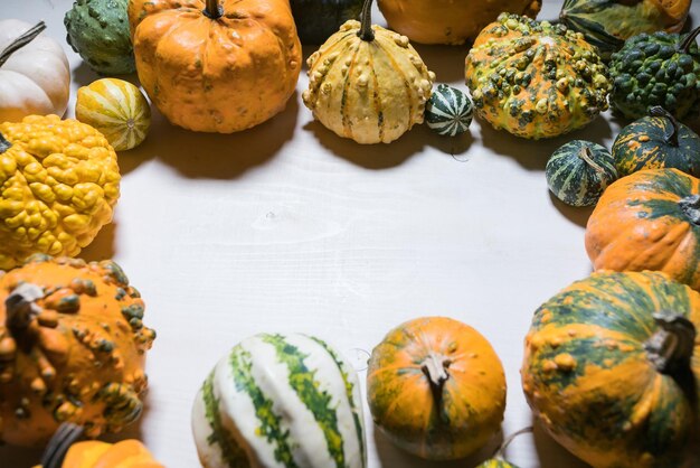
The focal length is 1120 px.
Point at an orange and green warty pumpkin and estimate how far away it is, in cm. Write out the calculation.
Location: (436, 389)
Edges: (393, 329), (481, 447)
Apparent span = √((481 − 393)² + (447 − 329)²) = 147 px
True span ≈ 9.9 cm
Depth = focal length × true span / apparent span = 1120 × 9.9 / 147 = 75.4 cm
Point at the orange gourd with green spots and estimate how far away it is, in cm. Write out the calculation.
Location: (536, 77)
Edges: (466, 57), (606, 100)
Apparent span = √((606 − 466)² + (100 − 57)²) = 146 px
True span ≈ 12.3 cm
Depth = focal length × true span / apparent span = 1120 × 12.3 / 146 = 94.4 cm
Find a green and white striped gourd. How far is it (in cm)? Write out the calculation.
Location: (580, 172)
Edges: (548, 185), (613, 159)
Apparent span = √((613 − 548)² + (185 − 159)²) = 70 px
True span ≈ 5.7 cm
Depth = focal length × true span / apparent span = 1120 × 5.7 / 70 = 91.2 cm
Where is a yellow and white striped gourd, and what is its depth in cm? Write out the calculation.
Location: (115, 112)
Edges: (81, 87), (145, 134)
Apparent span = √((145 − 81)² + (134 − 87)²) = 79 px
True span ≈ 6.6 cm
Depth = focal length × true span / apparent span = 1120 × 6.6 / 79 = 93.6 cm
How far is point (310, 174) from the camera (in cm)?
95.8
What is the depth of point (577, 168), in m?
0.904
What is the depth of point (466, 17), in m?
1.021
